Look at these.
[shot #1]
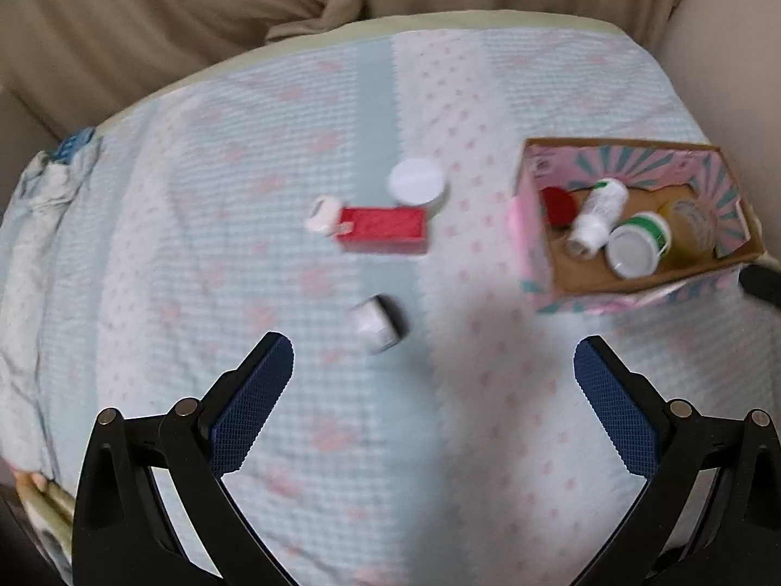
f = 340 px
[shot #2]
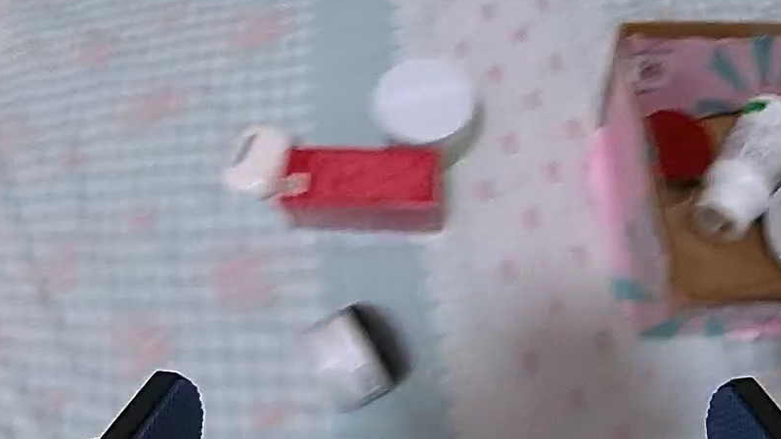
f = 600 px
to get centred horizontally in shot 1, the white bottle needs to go left.
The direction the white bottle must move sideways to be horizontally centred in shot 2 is left.
